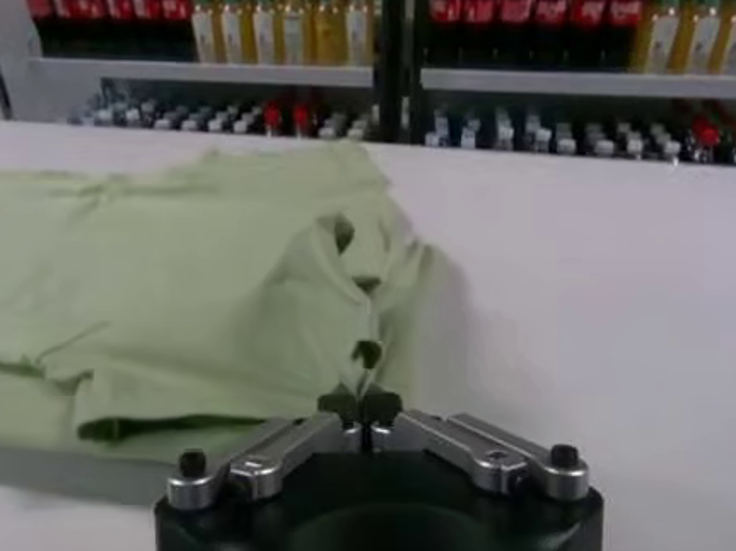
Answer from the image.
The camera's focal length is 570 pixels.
Q: Roughly how far is the surface at (12, 40) from the shirt at pixel (50, 265) in the actual scene (inches)?
A: 86.8 in.
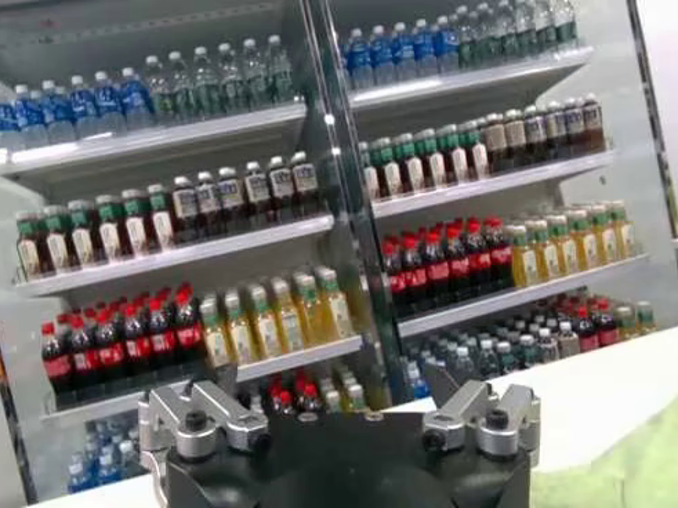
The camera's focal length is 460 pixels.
Q: Roughly how far is the surface at (562, 337) from the surface at (0, 69) in the actual scene (inches)?
A: 75.7 in.
